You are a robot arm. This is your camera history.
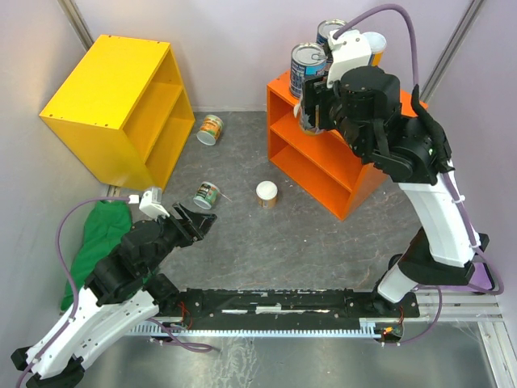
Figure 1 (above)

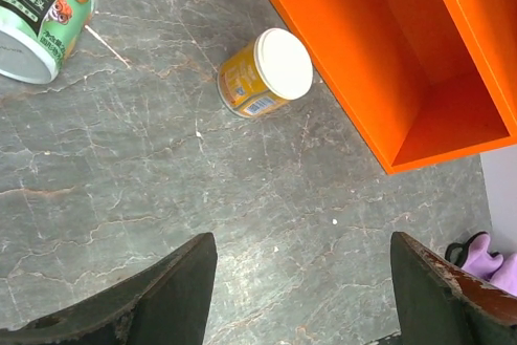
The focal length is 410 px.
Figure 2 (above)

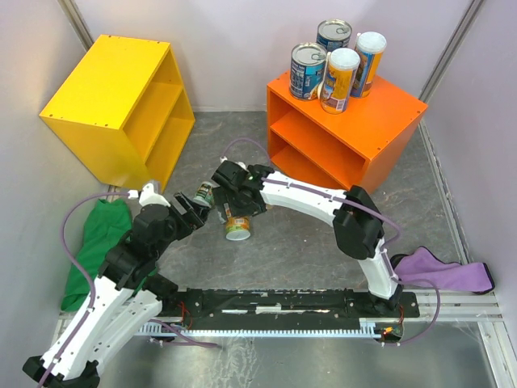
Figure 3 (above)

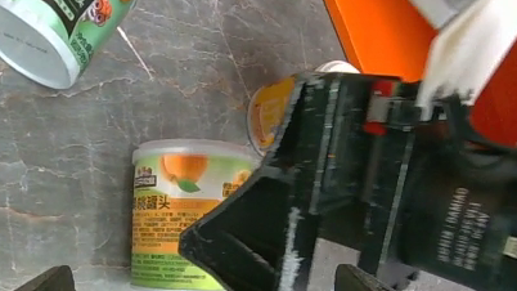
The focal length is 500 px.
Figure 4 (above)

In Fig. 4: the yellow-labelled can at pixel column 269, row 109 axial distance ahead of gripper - 21.6 centimetres
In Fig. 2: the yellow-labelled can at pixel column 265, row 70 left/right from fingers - 3.3 centimetres left
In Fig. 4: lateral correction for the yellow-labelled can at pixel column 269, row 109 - 4.9 centimetres right
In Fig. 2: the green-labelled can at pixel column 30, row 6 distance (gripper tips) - 23.0 centimetres
